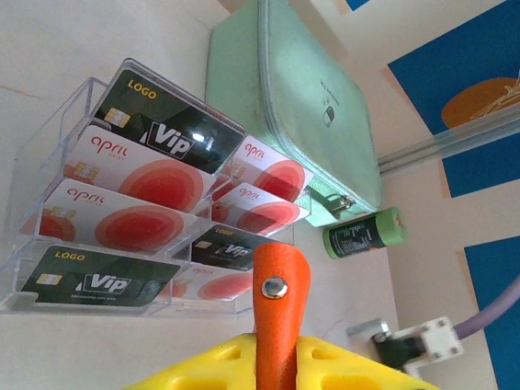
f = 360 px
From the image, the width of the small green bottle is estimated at 46 millimetres.
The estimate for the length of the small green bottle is 110 millimetres.
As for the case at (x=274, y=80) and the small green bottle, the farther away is the small green bottle.
